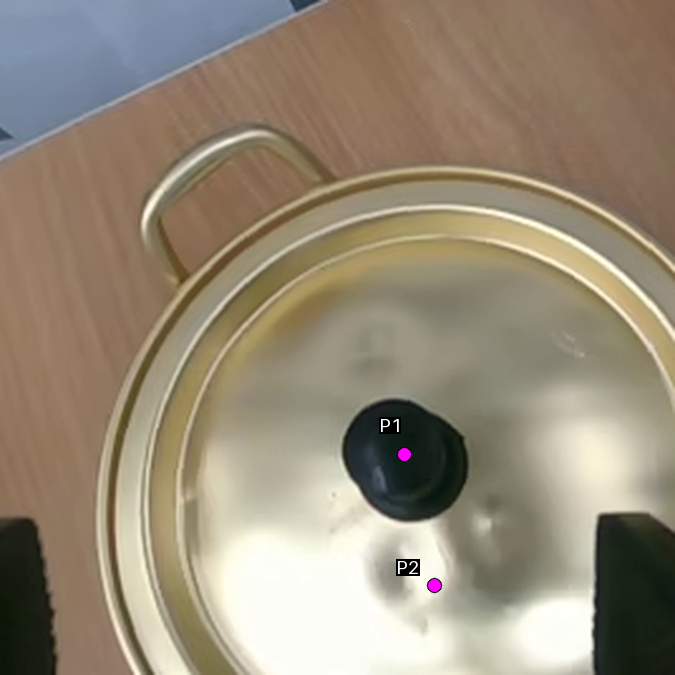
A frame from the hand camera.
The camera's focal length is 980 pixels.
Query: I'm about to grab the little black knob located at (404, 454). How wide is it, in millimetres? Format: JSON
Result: {"result_mm": 30}
